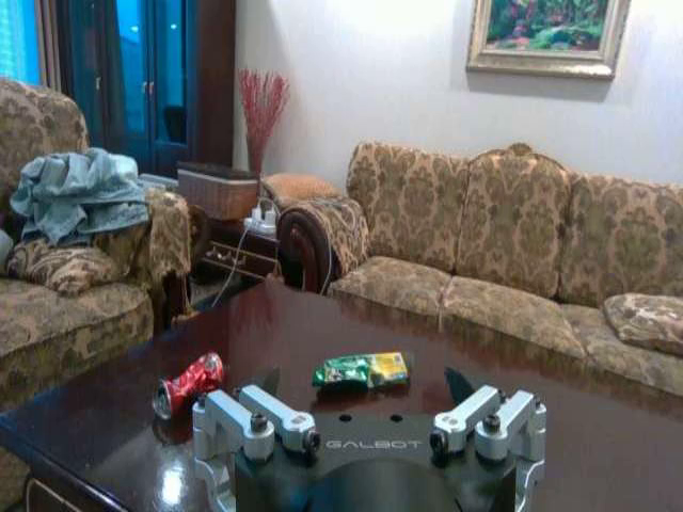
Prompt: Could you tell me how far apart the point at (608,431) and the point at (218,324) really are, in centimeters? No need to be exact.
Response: 99 cm

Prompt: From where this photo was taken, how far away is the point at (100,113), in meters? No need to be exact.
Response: 2.85 m

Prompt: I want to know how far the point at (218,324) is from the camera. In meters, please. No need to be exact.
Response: 0.98 m

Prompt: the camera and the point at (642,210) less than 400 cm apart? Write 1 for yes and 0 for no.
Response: 1

